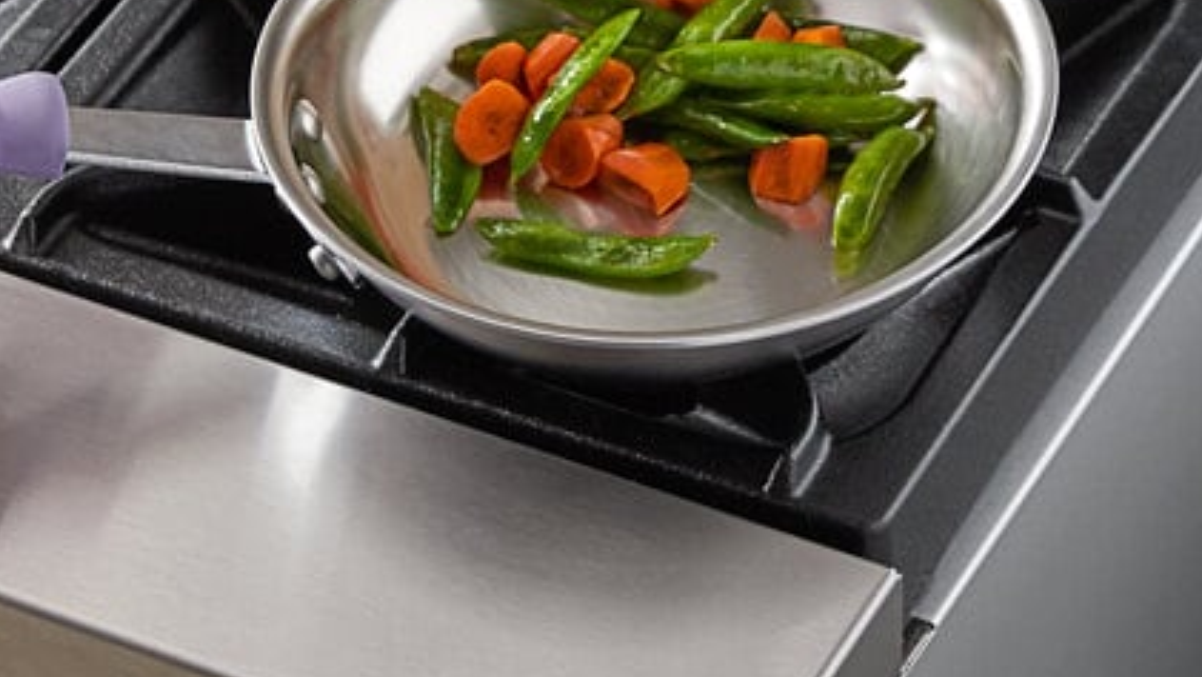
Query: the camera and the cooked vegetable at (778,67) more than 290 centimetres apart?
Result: no
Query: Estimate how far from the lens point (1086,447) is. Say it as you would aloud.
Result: one hundred seventy-three centimetres
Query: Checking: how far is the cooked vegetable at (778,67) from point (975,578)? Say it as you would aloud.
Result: seventeen centimetres
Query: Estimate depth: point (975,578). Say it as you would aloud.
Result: one hundred sixty-seven centimetres
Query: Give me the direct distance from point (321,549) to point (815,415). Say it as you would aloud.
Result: fifteen centimetres
